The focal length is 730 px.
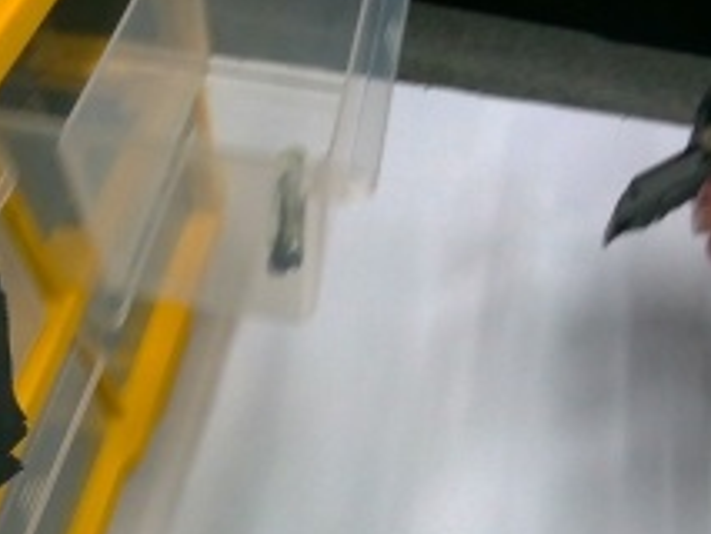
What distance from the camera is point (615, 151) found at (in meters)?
0.456

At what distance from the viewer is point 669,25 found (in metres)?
1.333

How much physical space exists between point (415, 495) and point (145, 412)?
12.8 centimetres

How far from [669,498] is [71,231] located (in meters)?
0.282

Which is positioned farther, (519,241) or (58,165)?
(519,241)

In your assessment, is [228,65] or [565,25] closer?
[228,65]

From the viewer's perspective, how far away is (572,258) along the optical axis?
1.344 ft

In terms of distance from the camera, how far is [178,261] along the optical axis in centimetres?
22.7

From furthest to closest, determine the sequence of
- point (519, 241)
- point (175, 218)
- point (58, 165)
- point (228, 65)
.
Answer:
1. point (519, 241)
2. point (228, 65)
3. point (175, 218)
4. point (58, 165)

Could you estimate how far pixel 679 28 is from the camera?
4.369ft

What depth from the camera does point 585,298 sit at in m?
0.395

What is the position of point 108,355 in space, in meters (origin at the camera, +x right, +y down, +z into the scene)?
(-0.104, 0.037, 0.297)

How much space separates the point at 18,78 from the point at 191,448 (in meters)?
0.198

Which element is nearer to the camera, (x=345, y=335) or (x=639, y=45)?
(x=345, y=335)

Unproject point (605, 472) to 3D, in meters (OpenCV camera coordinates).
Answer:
(0.114, 0.095, 0.341)

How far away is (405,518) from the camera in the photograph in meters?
0.323

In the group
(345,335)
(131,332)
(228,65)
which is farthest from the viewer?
(345,335)

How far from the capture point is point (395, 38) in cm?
21.9

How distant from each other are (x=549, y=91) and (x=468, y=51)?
0.583 feet

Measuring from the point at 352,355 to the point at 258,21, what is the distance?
0.556ft

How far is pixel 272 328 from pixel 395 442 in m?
0.086

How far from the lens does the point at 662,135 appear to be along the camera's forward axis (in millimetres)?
468

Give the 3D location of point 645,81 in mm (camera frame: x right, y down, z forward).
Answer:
(551, -354, 1432)
